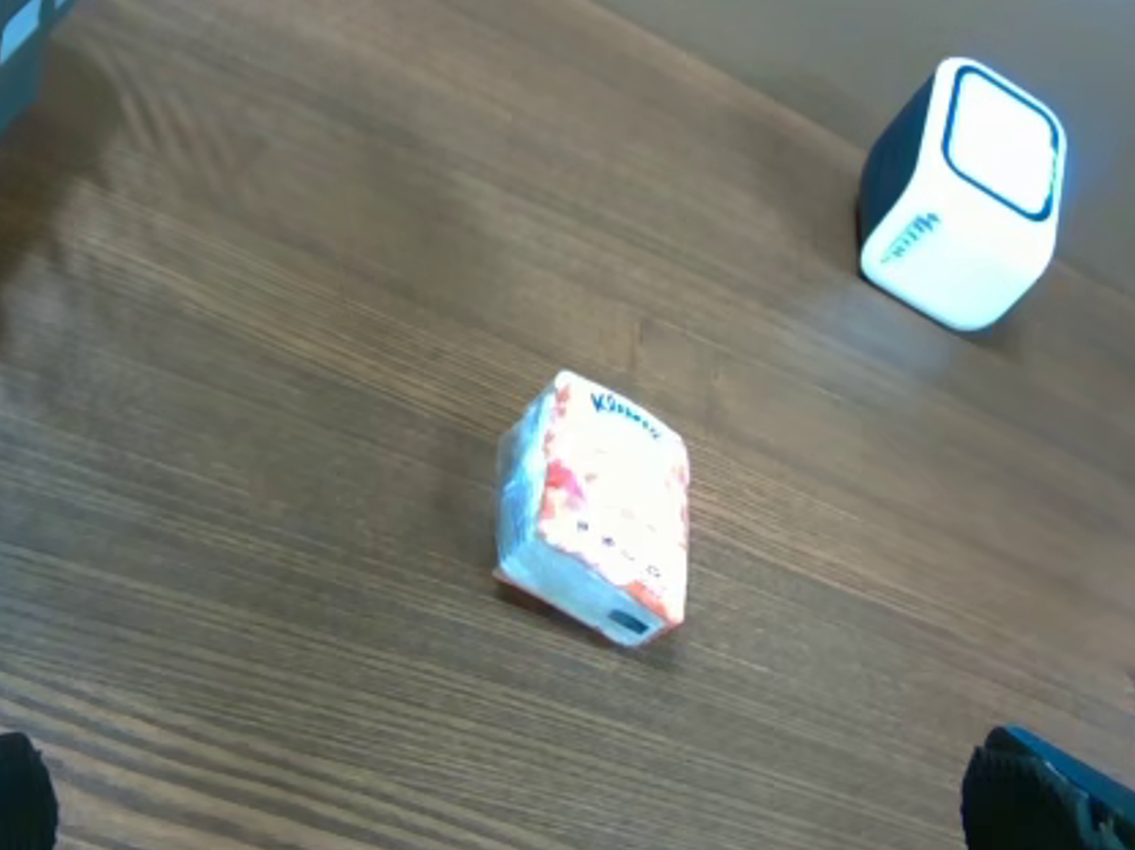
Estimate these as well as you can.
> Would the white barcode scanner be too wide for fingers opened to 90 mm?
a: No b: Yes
b: Yes
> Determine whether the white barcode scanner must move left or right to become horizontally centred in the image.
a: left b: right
a: left
